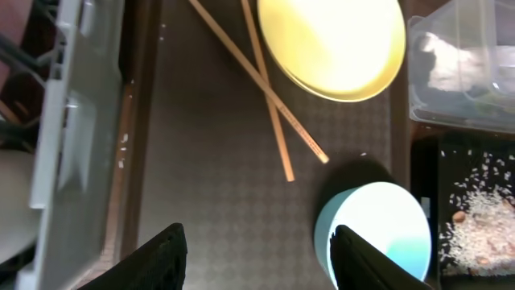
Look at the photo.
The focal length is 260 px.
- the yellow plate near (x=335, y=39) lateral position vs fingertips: right: 3.4 in
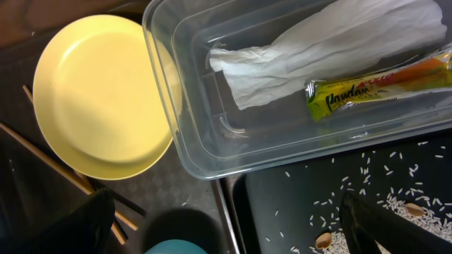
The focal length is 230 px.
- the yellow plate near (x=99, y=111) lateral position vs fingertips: left: 6.0 in
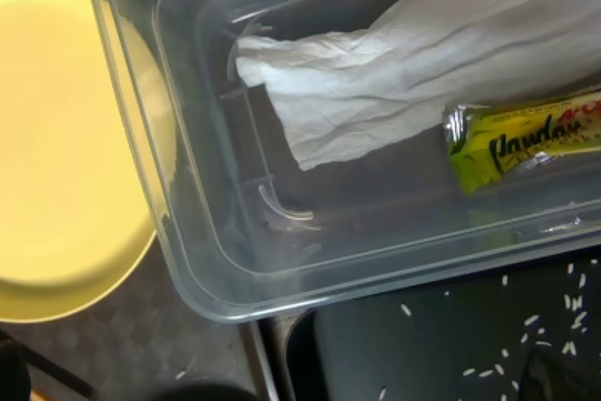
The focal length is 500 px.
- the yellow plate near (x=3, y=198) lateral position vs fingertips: left: 5.9 in
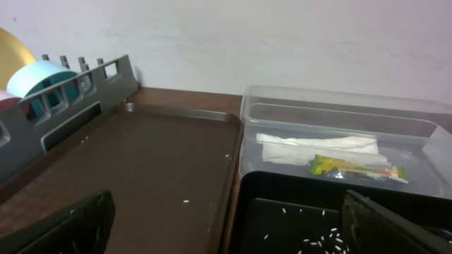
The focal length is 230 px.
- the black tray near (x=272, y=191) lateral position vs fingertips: right: 2.5 in
